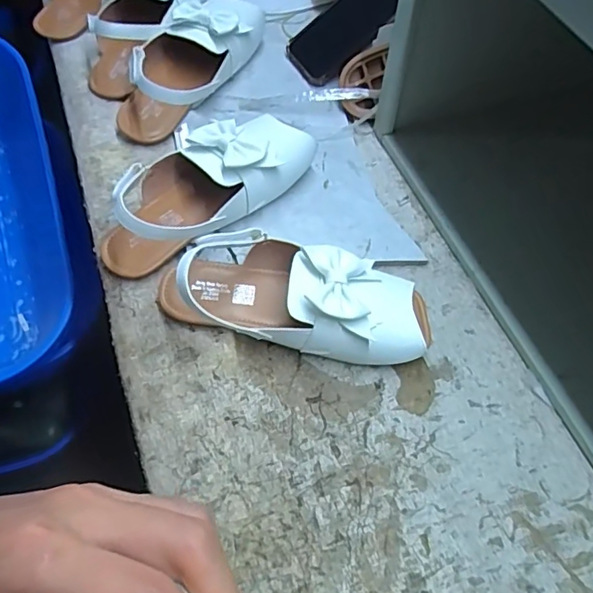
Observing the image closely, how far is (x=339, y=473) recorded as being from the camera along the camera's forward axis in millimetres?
375

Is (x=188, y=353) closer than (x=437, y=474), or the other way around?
(x=437, y=474)

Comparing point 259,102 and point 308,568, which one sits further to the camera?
point 259,102

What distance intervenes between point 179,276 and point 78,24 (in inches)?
16.87

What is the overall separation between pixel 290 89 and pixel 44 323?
53.2 cm

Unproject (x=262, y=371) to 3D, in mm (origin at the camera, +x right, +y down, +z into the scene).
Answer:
(-27, 59, 412)

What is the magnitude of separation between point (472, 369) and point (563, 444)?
0.083 m

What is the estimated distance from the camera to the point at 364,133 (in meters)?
0.547

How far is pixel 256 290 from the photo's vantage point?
436 millimetres

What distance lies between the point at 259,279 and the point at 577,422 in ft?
0.882

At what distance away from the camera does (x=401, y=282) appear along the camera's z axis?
1.405 ft

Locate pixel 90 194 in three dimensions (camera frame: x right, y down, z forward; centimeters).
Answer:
(-19.2, -9.6, 49.0)

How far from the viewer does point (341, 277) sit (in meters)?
0.392

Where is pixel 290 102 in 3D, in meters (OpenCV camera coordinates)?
(-0.007, -0.201, 0.544)

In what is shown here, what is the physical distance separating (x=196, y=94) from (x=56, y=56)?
0.210 meters

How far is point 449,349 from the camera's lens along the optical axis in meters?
0.429

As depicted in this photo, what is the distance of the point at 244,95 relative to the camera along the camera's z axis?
1.851ft

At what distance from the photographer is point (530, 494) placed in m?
0.373

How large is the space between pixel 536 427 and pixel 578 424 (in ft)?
0.094

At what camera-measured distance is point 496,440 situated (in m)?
0.392

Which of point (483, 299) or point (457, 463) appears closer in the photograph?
point (457, 463)

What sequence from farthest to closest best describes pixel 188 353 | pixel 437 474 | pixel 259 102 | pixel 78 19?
pixel 78 19 → pixel 259 102 → pixel 188 353 → pixel 437 474

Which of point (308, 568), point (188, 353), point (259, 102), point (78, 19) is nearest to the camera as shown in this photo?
point (308, 568)
